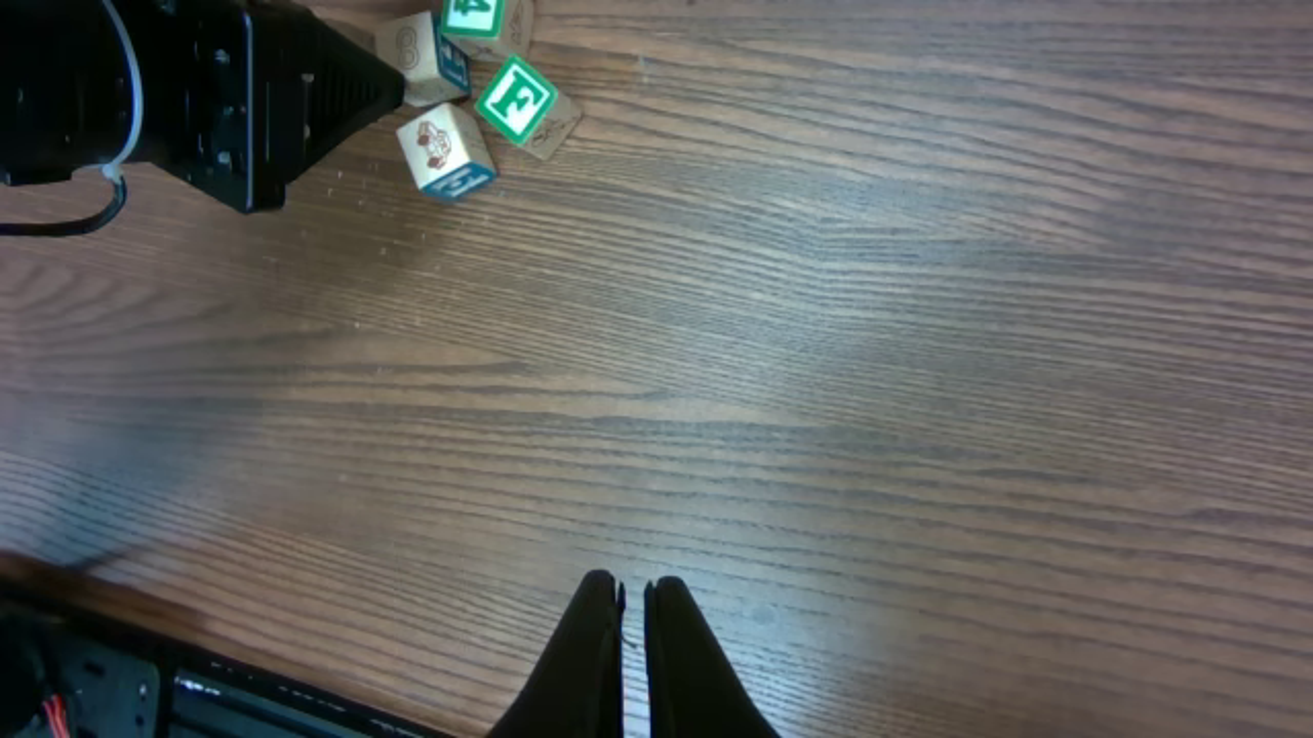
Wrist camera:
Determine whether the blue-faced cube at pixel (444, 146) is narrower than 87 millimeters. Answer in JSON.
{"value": true}
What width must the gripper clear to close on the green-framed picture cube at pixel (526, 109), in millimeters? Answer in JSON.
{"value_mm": 40}
